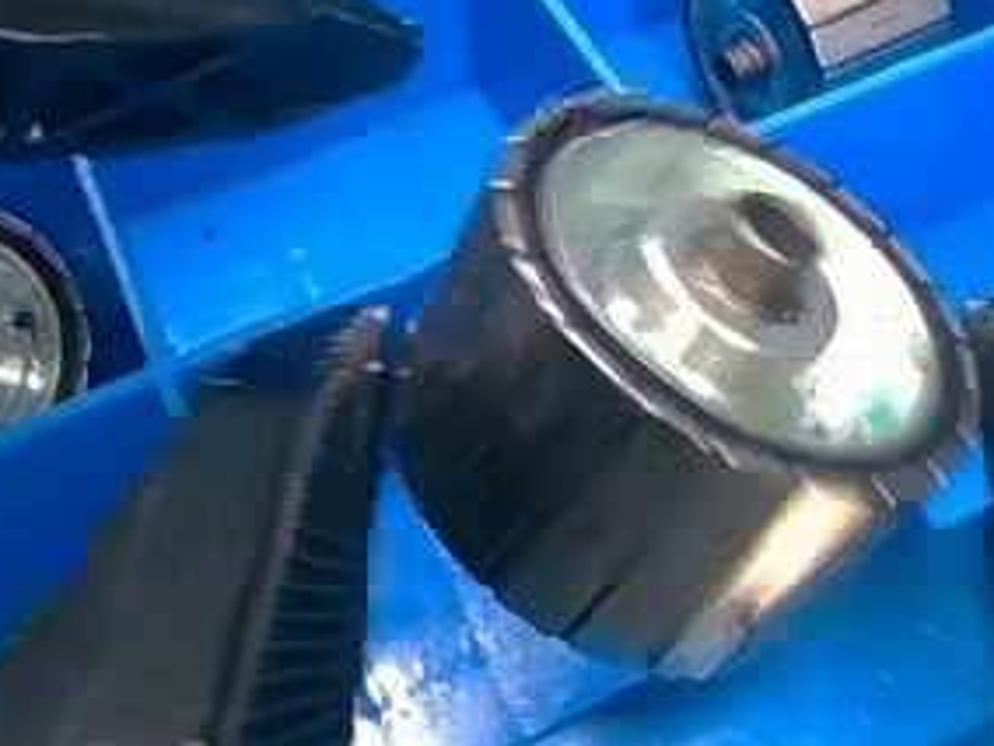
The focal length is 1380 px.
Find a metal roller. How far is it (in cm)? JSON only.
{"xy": [687, 376], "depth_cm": 8.4}
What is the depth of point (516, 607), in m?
0.091
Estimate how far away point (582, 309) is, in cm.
8.5
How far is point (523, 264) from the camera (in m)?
0.086
